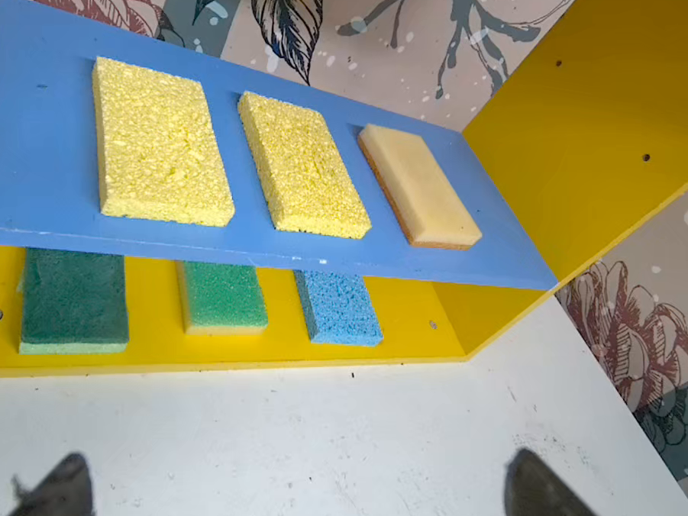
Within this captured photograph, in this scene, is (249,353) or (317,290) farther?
(317,290)

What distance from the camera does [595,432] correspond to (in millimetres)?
677

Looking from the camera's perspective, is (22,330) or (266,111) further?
(266,111)

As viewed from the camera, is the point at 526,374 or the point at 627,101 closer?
the point at 627,101

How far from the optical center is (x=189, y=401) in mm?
401

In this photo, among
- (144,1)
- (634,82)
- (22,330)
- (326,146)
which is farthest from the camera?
(144,1)

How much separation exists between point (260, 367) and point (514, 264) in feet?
0.80

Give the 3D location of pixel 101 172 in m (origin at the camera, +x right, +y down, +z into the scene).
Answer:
(-0.138, -0.046, 0.276)

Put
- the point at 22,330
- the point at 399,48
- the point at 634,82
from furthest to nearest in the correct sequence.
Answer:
the point at 399,48, the point at 634,82, the point at 22,330

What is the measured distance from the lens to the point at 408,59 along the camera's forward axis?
74.3cm

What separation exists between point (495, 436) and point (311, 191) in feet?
1.13

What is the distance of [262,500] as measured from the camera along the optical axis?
0.39 metres

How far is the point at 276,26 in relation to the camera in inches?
24.32

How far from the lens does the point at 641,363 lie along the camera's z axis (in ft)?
2.66

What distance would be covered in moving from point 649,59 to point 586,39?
6.5 cm

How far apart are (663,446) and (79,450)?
2.504ft

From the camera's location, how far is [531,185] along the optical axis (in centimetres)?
54.8

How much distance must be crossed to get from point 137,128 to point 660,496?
27.29 inches

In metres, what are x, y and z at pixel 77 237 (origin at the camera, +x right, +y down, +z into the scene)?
(-0.139, -0.011, 0.256)

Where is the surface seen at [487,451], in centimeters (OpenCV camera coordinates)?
(13.7, 17.3, 55.3)

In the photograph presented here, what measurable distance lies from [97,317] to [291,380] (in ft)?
0.58

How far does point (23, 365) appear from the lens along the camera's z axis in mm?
334

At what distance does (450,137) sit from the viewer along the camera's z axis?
59.6 centimetres
